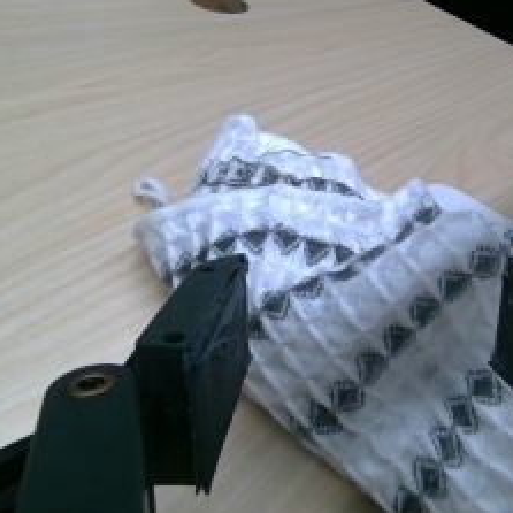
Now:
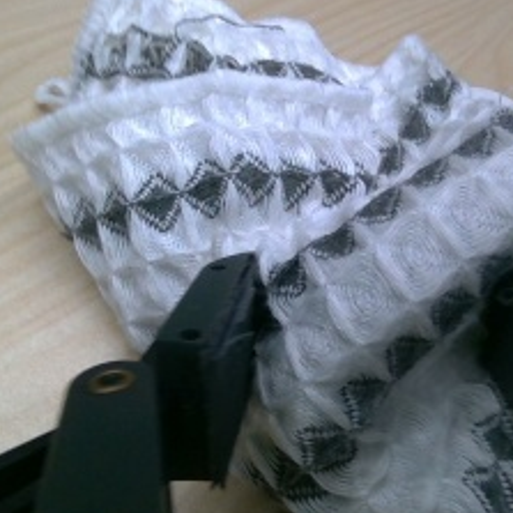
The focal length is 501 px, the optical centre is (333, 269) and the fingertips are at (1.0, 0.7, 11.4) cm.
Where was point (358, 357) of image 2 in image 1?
[335, 362]
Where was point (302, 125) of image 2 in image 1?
[328, 218]
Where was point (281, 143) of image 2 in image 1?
[311, 225]
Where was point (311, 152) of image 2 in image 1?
[331, 234]
